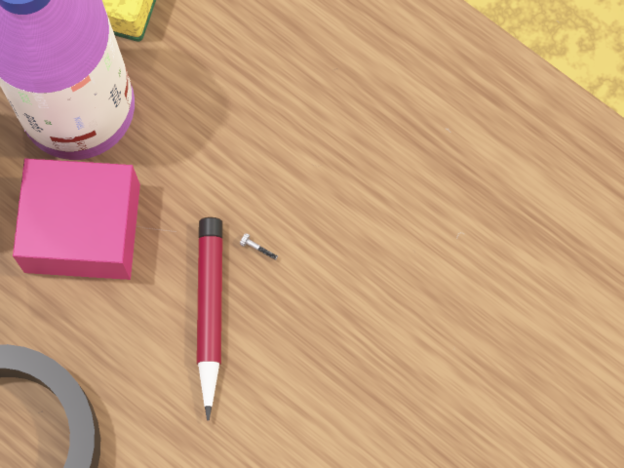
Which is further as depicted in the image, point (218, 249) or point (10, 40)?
point (218, 249)

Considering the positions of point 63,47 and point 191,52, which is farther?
point 191,52

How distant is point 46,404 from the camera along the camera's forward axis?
1.010 meters

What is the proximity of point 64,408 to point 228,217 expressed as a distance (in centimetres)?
13.8

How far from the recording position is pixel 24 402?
101.0 centimetres

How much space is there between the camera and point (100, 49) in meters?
0.939

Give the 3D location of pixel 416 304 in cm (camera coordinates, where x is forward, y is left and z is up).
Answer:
(101.9, -5.6, -3.8)

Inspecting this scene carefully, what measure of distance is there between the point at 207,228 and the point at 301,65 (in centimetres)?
11.0

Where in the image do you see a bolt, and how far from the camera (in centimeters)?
[256,247], 102.5 centimeters

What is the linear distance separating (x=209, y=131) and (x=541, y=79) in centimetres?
18.6

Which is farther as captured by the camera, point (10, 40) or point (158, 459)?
point (158, 459)

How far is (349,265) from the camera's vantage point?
3.365 ft

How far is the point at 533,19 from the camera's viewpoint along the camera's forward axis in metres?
2.031

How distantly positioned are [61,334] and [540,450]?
0.859 ft

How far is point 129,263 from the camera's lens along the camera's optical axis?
101.7 centimetres

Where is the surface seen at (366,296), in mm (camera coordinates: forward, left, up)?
(1021, -29, -34)

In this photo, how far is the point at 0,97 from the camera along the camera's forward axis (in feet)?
3.470

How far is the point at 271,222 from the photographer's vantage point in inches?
40.68
